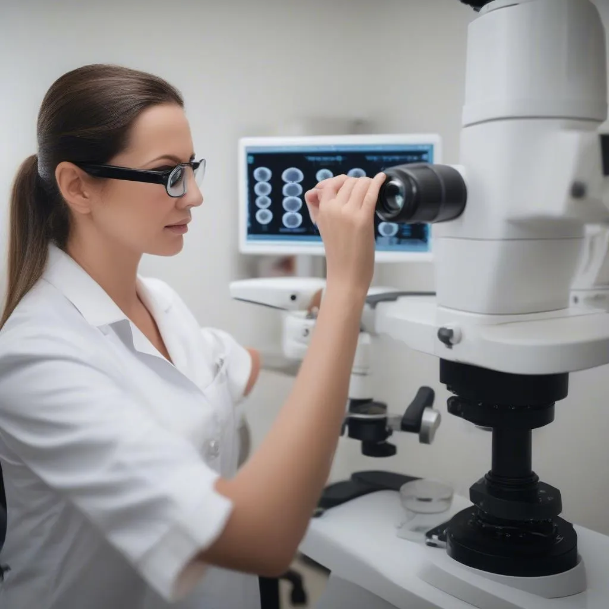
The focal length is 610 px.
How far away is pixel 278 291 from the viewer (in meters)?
1.34

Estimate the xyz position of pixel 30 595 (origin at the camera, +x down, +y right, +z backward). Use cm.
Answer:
(37, -35, -78)

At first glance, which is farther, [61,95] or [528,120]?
[61,95]

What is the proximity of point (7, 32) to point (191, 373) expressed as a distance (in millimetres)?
1146

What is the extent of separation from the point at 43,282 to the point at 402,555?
64 centimetres

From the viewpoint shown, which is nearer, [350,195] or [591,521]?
[350,195]

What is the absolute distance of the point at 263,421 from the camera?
1.80 meters

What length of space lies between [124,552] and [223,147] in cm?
136

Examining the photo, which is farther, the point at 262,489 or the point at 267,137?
the point at 267,137

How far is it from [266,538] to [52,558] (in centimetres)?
37

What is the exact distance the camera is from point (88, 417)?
0.61 meters

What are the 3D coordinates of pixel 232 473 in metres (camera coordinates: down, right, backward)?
(0.30, -0.13, -1.08)

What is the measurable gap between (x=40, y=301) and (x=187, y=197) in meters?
0.24

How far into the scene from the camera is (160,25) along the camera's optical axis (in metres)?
1.70

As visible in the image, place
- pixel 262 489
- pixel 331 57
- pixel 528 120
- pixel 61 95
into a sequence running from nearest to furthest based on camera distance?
1. pixel 262 489
2. pixel 528 120
3. pixel 61 95
4. pixel 331 57

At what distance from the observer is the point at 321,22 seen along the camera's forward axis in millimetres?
1708

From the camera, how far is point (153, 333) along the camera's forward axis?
1.01m

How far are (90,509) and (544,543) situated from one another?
56 centimetres

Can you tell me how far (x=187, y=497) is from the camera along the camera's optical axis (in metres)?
0.57

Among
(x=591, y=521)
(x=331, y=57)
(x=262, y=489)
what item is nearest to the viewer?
(x=262, y=489)

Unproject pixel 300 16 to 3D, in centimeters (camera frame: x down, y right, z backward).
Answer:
(-80, -1, -171)

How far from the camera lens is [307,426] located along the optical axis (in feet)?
1.96

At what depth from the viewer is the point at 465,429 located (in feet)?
5.55
